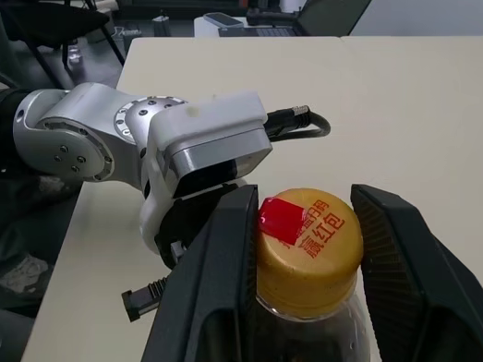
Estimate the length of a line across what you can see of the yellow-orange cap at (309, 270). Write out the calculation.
True span ≈ 3.1 cm
Edge pixels: (308, 317), (311, 190)
Span in pixels = √((311 − 308)² + (317 − 190)²) = 127 px
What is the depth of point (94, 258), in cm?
30.4
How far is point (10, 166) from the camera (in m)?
0.258
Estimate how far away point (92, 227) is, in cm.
32.7
